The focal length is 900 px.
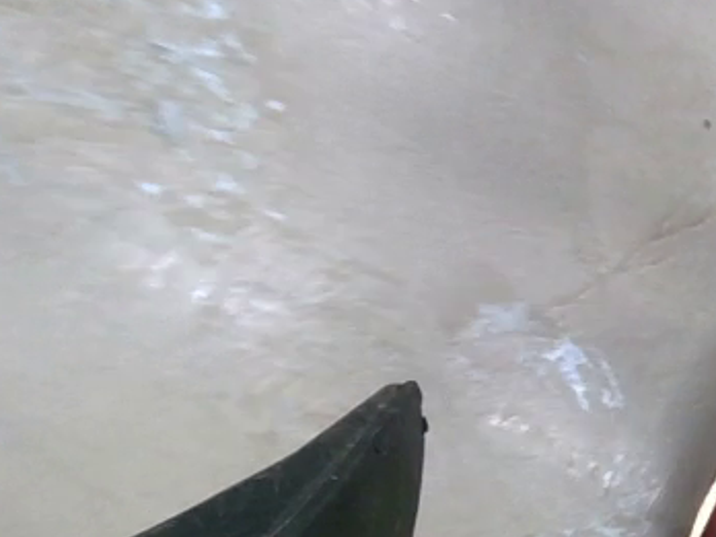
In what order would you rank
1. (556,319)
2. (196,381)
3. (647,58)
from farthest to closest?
(196,381) > (556,319) > (647,58)

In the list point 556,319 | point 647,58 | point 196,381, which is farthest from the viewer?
point 196,381

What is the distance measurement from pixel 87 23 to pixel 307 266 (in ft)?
0.264

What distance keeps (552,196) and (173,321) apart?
0.108 m

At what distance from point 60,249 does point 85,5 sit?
64mm

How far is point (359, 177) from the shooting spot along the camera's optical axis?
0.235m

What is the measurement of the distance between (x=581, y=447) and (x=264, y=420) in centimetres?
8.8

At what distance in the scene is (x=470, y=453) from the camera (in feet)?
0.798

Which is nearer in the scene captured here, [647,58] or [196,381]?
[647,58]

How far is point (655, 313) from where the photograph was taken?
8.65 inches

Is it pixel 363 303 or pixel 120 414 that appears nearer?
pixel 363 303

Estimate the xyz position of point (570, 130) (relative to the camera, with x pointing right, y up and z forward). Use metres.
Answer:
(0.052, 0.034, 0.216)

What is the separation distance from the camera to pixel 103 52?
247 millimetres

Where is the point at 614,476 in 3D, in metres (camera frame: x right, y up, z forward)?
(0.069, -0.056, 0.233)

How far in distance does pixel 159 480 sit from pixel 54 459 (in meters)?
0.031

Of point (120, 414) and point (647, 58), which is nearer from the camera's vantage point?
point (647, 58)

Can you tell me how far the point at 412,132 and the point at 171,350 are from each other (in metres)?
0.091

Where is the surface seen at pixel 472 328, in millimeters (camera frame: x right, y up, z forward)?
(30, -16, 235)

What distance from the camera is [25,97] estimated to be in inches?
10.09

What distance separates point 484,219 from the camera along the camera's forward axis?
0.227m

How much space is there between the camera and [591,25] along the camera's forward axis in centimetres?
20.9

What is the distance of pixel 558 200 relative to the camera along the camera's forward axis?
221 millimetres

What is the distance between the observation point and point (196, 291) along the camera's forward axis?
0.255m
